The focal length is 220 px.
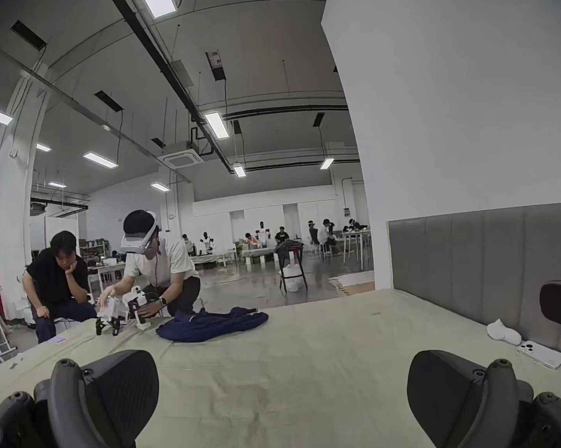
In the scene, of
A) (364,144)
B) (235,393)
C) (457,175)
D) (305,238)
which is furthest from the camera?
(305,238)

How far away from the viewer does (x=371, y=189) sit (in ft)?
5.044

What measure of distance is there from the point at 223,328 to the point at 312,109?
5.111 m

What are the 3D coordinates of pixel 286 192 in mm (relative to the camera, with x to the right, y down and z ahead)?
(221, -1174, 8172)

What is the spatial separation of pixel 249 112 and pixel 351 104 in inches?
142.62

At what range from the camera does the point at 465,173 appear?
2.047 ft

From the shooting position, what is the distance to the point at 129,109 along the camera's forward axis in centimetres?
507.5

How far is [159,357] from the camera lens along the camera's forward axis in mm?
595

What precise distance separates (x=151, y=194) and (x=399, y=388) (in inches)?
381.01

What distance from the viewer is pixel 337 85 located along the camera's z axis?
18.840ft

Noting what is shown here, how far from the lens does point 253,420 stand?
322 mm

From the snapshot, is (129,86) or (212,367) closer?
(212,367)

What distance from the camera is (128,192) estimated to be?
798.0 centimetres

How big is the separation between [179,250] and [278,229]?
22.155 ft

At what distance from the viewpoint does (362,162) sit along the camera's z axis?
64.48 inches

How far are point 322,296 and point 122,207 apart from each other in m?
9.079

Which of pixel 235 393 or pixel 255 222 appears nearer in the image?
pixel 235 393

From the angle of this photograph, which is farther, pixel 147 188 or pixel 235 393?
pixel 147 188

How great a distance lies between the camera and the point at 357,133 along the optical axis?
1.638 meters

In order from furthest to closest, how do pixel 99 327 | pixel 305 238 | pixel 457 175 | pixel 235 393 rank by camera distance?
pixel 305 238, pixel 99 327, pixel 457 175, pixel 235 393

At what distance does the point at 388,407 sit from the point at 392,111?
1347mm

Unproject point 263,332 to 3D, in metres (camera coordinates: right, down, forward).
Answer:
(-0.068, 0.417, 0.782)

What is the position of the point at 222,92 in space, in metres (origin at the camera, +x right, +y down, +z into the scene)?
(-1.664, -3.828, 5.569)
